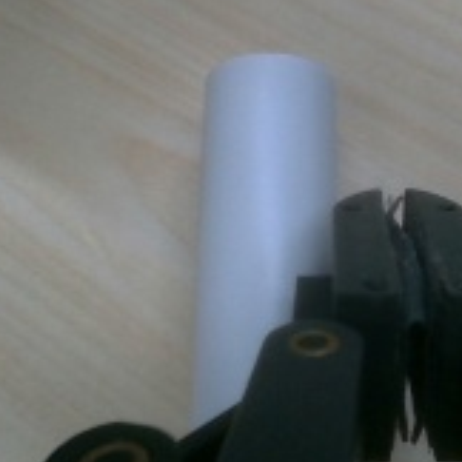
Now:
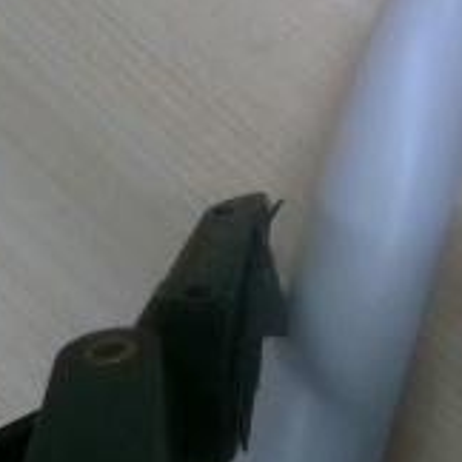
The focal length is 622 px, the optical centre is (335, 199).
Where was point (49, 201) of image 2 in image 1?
out of view
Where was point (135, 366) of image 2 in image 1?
on the gripper
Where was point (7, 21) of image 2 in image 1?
out of view
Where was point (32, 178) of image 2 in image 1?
out of view
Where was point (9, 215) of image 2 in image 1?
out of view
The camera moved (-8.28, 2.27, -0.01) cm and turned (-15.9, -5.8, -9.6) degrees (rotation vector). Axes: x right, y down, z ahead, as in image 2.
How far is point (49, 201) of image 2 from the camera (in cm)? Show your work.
Match in image 1: out of view, so can't triangulate
Estimated depth ≈ 12.8 cm
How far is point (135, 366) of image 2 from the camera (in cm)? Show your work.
Match in image 1: it moves with the camera, so can't triangulate
Estimated depth ≈ 6.4 cm
